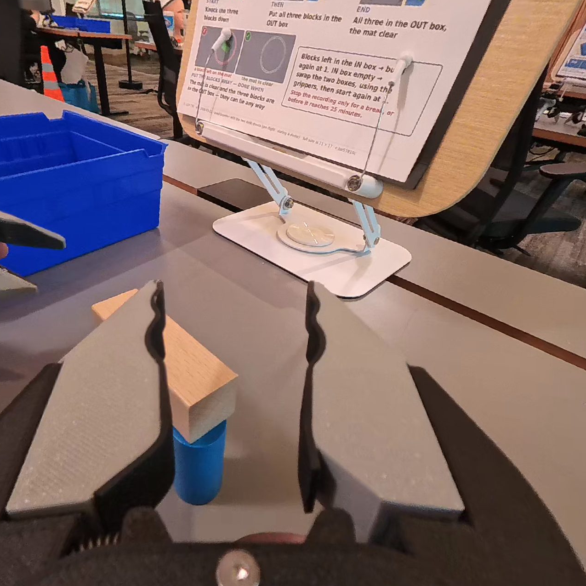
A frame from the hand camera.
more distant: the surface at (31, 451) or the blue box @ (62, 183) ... the blue box @ (62, 183)
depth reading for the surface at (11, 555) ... 4.6 cm
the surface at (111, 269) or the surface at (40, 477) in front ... the surface at (40, 477)
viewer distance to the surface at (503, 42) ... 27.3 cm
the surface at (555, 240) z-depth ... 283.5 cm
